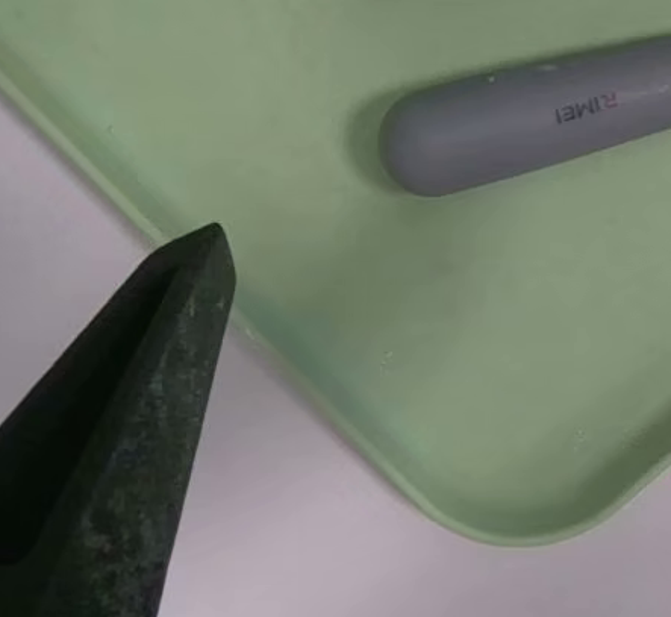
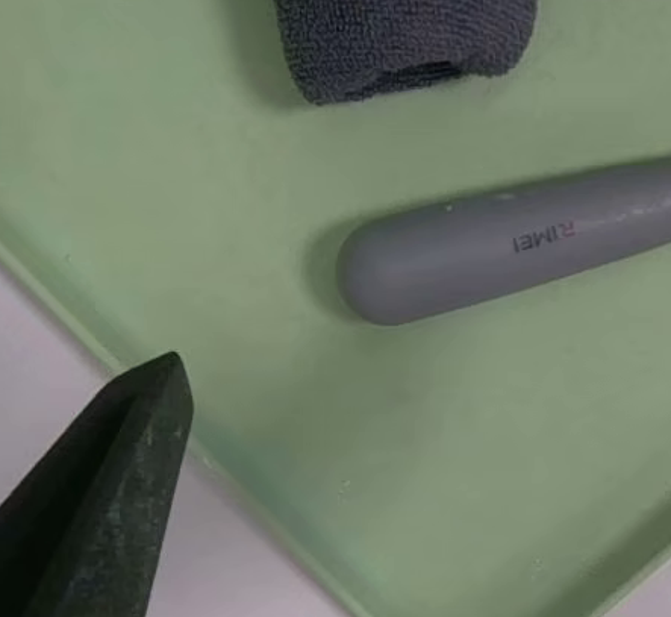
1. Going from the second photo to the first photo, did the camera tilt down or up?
down
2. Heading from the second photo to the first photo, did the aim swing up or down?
down
